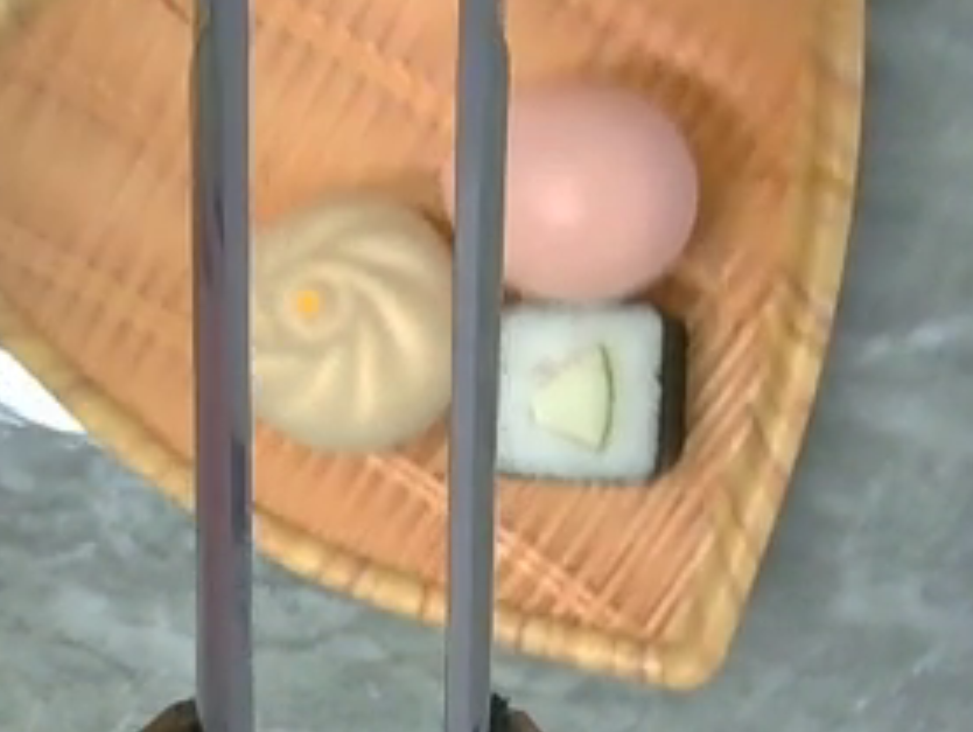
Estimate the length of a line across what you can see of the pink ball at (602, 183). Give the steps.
Actual size ≈ 4.4 cm
Endpoints: (602, 85), (602, 299)
Size in pixels = 299 - 85 = 214 px
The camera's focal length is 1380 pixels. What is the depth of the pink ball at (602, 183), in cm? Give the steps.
Distance from the camera = focal length * actual size / size in pixels = 1380 * 4.4 / 214 = 28.4 cm
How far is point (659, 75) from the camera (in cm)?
30.6
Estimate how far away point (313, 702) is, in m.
0.386
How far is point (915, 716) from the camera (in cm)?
36.7
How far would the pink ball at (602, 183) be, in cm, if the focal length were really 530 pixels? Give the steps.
Distance from the camera = focal length * actual size / size in pixels = 530 * 4.4 / 214 = 10.9 cm
